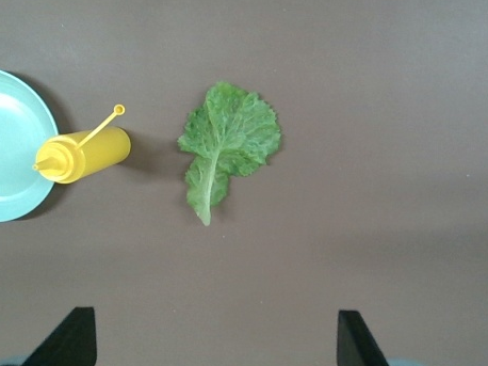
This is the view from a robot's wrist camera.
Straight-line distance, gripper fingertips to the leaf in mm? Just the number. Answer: 362
